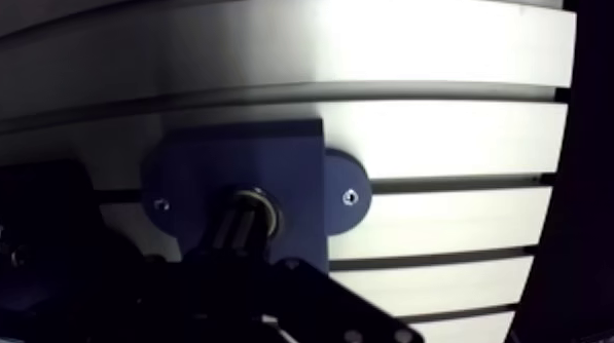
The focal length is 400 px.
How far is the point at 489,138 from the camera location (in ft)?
0.61

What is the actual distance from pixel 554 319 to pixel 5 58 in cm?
207.5

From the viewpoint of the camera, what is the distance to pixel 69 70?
174mm

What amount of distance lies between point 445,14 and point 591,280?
6.198ft

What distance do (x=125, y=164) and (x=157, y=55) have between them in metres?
0.06

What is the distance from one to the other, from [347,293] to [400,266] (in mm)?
120

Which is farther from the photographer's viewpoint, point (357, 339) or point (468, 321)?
point (468, 321)

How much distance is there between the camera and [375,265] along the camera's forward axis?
22.4cm

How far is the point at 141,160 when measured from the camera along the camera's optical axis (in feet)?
0.64

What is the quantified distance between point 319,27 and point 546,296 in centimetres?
178.4

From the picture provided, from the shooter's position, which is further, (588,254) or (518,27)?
(588,254)

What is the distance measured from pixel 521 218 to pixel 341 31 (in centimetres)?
14.8

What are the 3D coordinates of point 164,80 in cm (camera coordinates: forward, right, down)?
(17.7, -6.9, -4.4)

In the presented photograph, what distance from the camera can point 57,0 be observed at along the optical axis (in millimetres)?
158

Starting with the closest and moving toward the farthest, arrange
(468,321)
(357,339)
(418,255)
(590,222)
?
1. (357,339)
2. (418,255)
3. (468,321)
4. (590,222)

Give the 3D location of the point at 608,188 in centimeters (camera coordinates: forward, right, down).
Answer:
(124.2, 120.9, 5.5)

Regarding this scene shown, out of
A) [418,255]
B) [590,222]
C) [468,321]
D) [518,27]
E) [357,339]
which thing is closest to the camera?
[357,339]

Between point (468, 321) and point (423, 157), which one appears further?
point (468, 321)

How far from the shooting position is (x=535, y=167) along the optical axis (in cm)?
19.2

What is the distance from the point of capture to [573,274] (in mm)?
1415

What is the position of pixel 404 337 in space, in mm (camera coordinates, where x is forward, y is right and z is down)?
(92, 25, 42)

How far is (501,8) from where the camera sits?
6.26 inches

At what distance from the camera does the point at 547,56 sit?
0.17 metres
